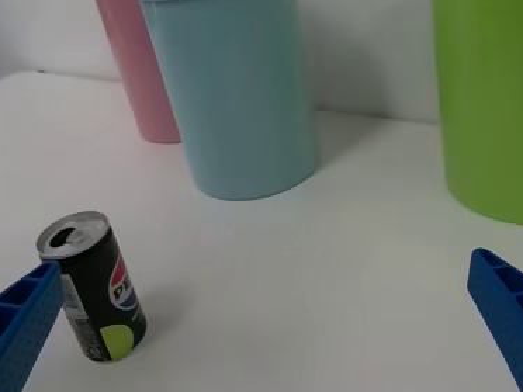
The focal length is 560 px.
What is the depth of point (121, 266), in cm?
40.3
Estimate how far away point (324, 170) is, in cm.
60.9
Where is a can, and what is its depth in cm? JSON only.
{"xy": [92, 285], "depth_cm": 38.4}
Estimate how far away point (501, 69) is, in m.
0.421
